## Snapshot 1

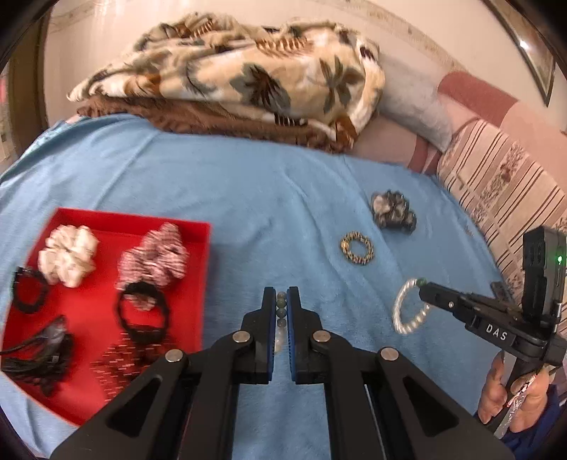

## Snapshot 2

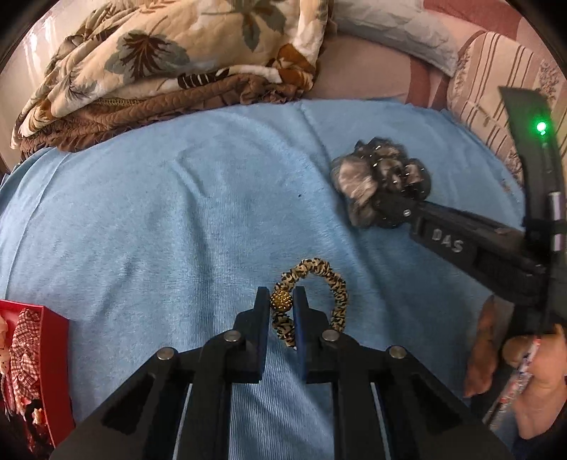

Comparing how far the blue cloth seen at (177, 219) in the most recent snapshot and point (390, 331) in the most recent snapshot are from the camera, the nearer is point (390, 331) in the most recent snapshot.
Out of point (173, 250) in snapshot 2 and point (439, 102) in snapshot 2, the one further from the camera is point (439, 102) in snapshot 2.
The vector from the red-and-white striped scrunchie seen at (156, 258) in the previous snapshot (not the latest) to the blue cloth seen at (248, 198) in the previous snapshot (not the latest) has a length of 17.9 cm.
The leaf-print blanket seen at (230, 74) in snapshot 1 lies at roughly 36.4 cm from the camera.
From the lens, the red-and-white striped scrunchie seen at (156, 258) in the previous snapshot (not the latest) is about 19.0 cm away.
